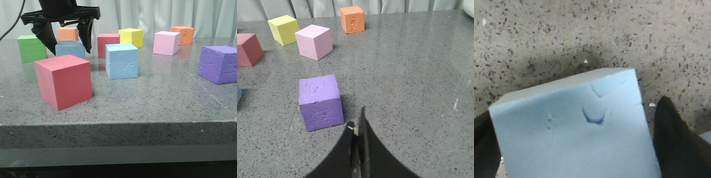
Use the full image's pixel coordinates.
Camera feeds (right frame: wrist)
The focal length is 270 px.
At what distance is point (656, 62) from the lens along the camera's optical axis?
0.171 metres

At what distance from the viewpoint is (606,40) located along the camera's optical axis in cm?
16.6

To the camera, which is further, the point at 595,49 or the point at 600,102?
the point at 595,49

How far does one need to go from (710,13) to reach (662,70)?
49mm

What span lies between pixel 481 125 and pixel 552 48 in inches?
3.13

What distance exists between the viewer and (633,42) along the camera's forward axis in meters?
0.168

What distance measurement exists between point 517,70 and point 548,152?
0.071 m

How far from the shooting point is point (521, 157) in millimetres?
104

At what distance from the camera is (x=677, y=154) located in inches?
3.77

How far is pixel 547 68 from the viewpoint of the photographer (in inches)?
6.35

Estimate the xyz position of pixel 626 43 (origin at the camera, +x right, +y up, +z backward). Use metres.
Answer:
(0.021, 0.029, -0.168)

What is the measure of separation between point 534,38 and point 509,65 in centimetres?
2.2

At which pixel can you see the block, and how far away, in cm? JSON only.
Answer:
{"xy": [572, 145], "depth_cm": 10.6}

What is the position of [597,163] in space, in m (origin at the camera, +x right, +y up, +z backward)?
(0.002, -0.029, -0.107)

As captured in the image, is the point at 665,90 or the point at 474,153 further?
the point at 665,90

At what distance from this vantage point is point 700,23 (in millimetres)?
174

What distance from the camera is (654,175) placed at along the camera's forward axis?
110 mm

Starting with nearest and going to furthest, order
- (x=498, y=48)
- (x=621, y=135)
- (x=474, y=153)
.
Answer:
1. (x=474, y=153)
2. (x=621, y=135)
3. (x=498, y=48)
